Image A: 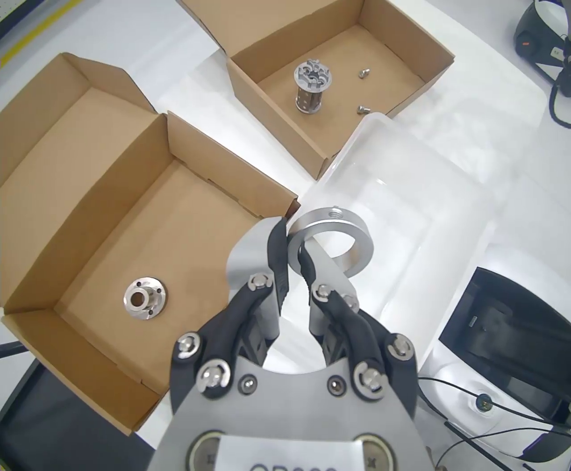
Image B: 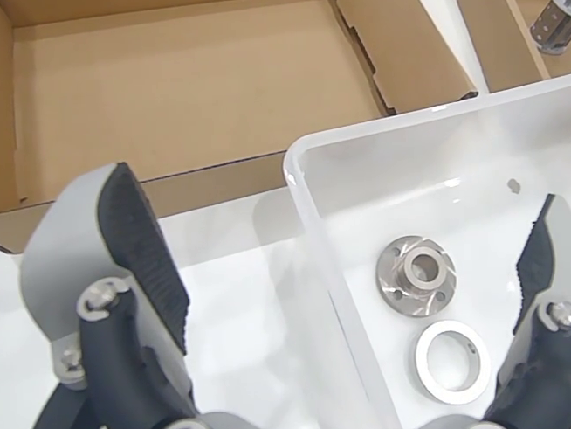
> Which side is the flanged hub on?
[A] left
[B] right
B
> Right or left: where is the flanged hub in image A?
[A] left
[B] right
A
